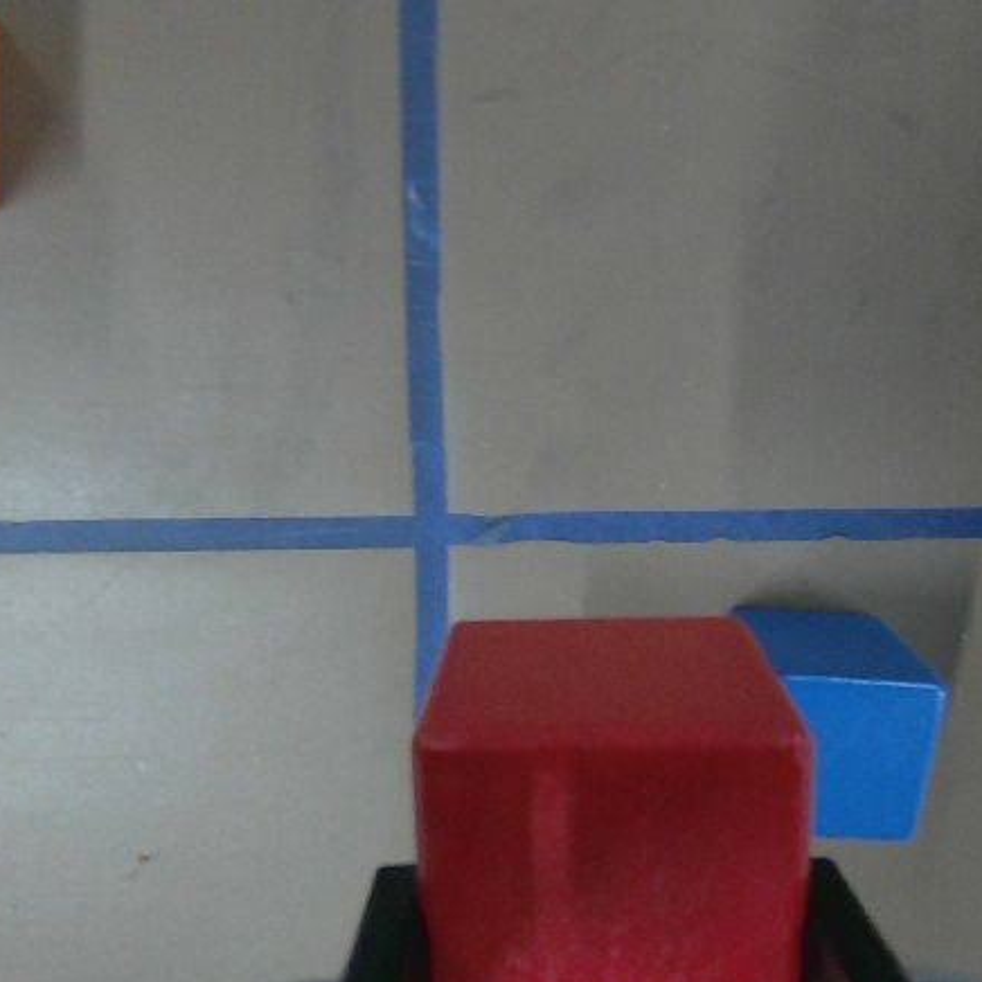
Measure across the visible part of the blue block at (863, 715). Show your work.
Physical size ≈ 7.0 cm
Endpoints: (824, 611), (910, 839)
Apparent size = √((910 − 824)² + (839 − 611)²) = 244 px
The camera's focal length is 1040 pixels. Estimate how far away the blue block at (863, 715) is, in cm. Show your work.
Depth = focal length × physical size ÷ apparent size = 1040 × 7.0 ÷ 244 = 29.8 cm
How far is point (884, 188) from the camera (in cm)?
28.7
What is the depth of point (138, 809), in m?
0.331
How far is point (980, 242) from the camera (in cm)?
29.3
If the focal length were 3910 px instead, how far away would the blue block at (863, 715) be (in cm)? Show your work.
Depth = focal length × physical size ÷ apparent size = 3910 × 7.0 ÷ 244 = 112.2 cm
